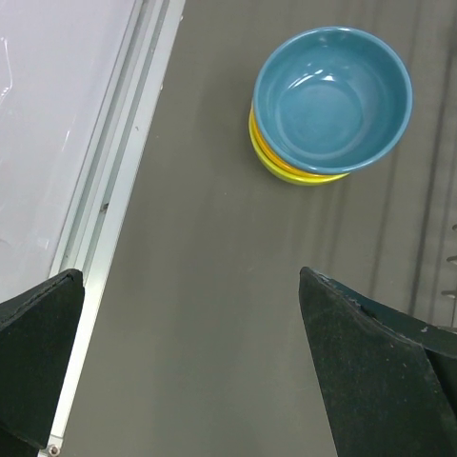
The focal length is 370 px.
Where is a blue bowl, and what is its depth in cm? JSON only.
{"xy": [332, 90], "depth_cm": 31.4}
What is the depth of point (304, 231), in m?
0.37
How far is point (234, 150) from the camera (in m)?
0.39
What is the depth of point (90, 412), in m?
0.35
